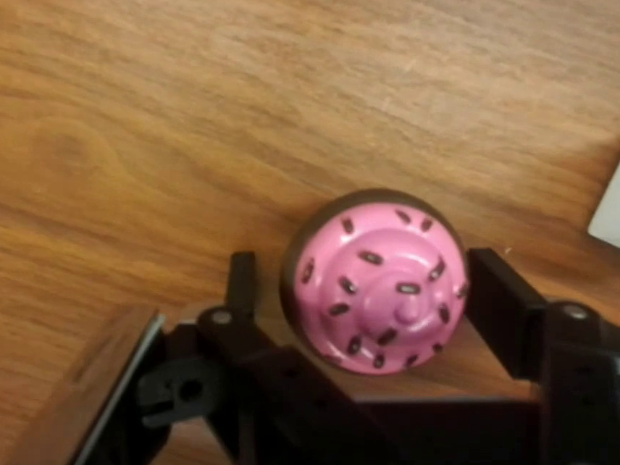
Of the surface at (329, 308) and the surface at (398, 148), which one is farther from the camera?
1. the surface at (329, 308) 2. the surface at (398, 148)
2.
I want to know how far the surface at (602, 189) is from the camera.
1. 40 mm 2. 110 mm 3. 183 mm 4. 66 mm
3.
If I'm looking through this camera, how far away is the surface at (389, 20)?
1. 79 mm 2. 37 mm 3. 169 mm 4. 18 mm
3.
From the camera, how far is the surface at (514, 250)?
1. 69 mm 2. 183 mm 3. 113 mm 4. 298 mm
2.
